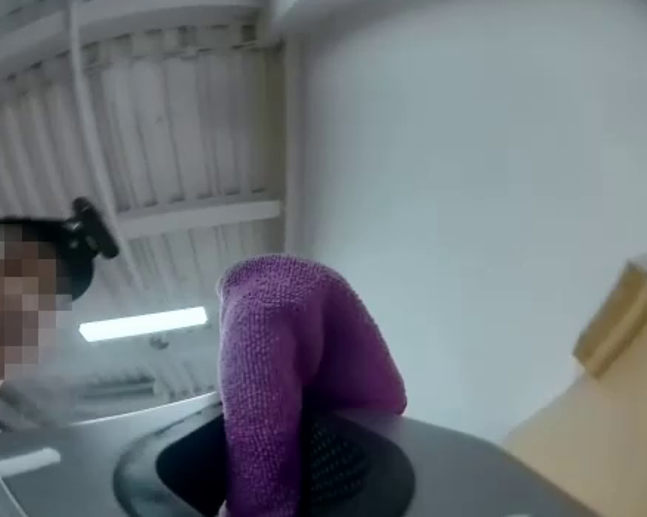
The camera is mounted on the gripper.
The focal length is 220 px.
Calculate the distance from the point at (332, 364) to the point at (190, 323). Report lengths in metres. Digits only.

1.88

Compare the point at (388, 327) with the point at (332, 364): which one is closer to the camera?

point at (332, 364)

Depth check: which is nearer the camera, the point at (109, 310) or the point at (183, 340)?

point at (109, 310)

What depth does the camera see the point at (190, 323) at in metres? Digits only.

1.55

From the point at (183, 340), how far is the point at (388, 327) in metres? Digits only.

2.35

